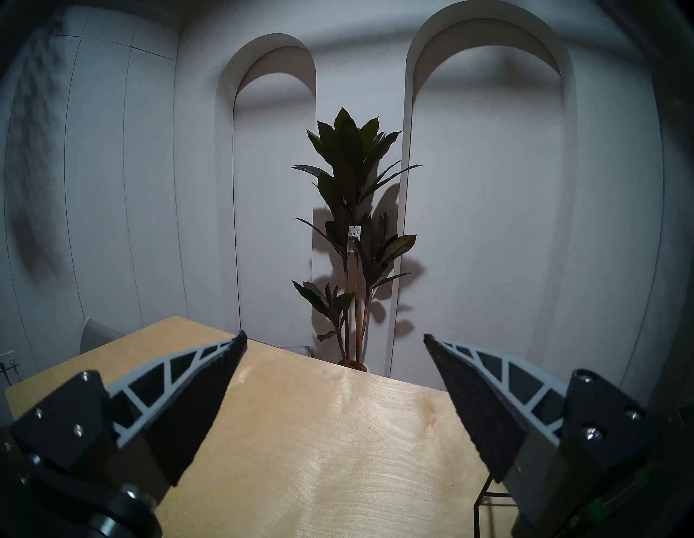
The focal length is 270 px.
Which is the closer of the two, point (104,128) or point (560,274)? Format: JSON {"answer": "point (560,274)"}
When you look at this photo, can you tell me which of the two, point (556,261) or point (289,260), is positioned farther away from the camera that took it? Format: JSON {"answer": "point (289,260)"}
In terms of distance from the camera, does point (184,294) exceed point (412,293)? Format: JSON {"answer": true}
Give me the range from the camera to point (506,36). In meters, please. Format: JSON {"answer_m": 1.08}
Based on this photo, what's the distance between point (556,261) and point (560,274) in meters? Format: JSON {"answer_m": 0.09}
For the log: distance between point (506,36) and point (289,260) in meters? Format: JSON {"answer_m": 1.88}
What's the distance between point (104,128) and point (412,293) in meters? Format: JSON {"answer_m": 2.18}
